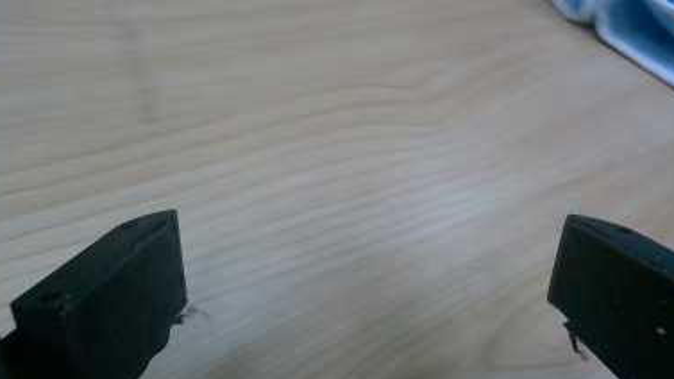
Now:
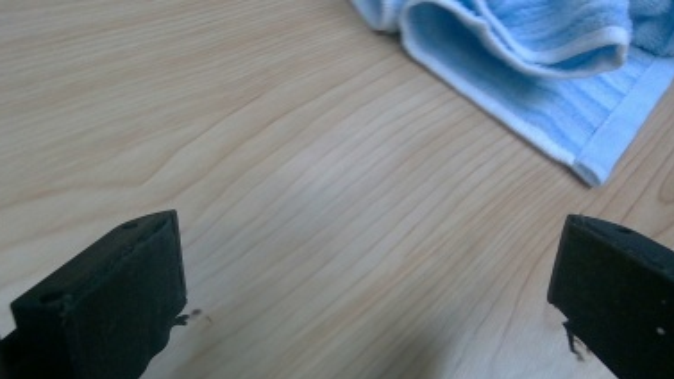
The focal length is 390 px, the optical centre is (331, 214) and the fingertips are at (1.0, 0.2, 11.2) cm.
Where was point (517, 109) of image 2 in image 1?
out of view
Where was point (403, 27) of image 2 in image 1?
[599, 15]
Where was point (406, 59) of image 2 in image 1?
[597, 42]
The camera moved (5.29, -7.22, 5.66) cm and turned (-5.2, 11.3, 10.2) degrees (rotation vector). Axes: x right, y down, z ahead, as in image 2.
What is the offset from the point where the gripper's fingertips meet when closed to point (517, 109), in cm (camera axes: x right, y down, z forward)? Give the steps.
Same point in image 1: out of view, so can't triangulate
Depth ≈ 17.6 cm
Right of the camera = (x - centre x) * depth / focal length = (517 - 331) * 17.6 / 390 = 8.4 cm
Down from the camera = (y - centre y) * depth / focal length = (109 - 214) * 17.6 / 390 = -4.7 cm
From the fingertips = (right, down, depth) - fingertips = (8.4, -4.7, 17.6) - (1.0, 0.2, 11.2) = (7.4, -4.9, 6.4) cm
Would closing now pinch that exact spot? no
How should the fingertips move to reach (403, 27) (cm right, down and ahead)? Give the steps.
Same point in image 1: (599, 15)
Lens distortion: small
Without the rotation = (599, 15) rotated by (5.2, -11.3, -10.2) degrees = (470, -46)
Parallax in y = -46 - 27 = -73 px
Pixels from centre = -46 - 214 = -260 px
Depth = (focal length * move down - pixels from centre * move ahead) / parallax = (390 * (-7.22) - (-260) * 5.66) / (-73) = (-2815.8 - (-1471.6)) / (-73) = -1344.2 / (-73) = 18.4 cm
Right of the camera ≈ 3.5 cm
Down from the camera ≈ -9.0 cm
From the fingertips = (right, down, depth) - fingertips = (3.5, -9.0, 18.4) - (1.0, 0.2, 11.2) = (2.5, -9.2, 7.2) cm
Would closing now pinch that exact spot? no
